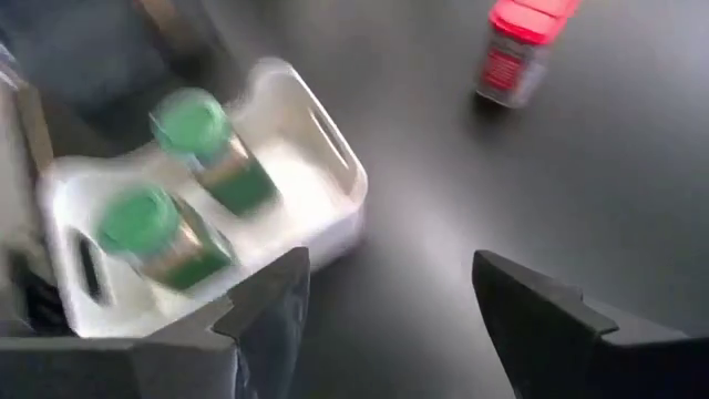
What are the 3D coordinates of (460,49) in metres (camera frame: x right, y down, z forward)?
(0.104, -0.161, 0.376)

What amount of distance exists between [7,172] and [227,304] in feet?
1.460

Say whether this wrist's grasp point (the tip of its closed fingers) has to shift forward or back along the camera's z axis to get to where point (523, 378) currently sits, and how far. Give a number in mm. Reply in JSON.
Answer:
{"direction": "back", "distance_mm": 28}

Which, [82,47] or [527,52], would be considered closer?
[527,52]

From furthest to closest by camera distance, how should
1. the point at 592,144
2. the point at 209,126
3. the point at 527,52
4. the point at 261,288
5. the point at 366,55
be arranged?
the point at 366,55 > the point at 592,144 > the point at 527,52 > the point at 209,126 > the point at 261,288

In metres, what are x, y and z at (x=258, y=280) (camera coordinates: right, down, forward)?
(-0.023, 0.017, 0.081)

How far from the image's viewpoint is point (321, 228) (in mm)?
228

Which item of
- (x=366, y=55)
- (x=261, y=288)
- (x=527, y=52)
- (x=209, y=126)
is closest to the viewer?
(x=261, y=288)

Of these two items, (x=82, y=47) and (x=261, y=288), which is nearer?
(x=261, y=288)

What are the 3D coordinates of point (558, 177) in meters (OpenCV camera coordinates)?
(0.170, -0.021, 0.309)

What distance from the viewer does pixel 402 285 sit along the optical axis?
0.932 ft

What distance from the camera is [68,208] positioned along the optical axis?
0.840 feet

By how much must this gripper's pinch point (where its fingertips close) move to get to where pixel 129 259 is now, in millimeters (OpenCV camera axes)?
(-138, 13, 86)

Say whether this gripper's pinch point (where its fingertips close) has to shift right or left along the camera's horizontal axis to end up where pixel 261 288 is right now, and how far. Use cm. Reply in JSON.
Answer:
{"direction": "left", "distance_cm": 3.1}

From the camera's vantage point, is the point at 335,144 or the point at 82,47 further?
the point at 82,47

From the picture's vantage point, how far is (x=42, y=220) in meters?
0.334

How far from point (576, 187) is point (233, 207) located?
28.6cm

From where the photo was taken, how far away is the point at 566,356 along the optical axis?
67 mm

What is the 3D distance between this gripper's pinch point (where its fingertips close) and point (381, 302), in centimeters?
18.1

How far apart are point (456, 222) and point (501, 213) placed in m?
0.038

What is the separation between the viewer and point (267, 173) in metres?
0.296

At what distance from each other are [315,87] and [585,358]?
13.92 inches

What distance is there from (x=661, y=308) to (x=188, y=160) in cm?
34.4

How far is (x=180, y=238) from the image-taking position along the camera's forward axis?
0.210 metres

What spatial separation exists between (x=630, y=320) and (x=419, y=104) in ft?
1.019

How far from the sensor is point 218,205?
1.056 feet

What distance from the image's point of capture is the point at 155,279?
0.215m
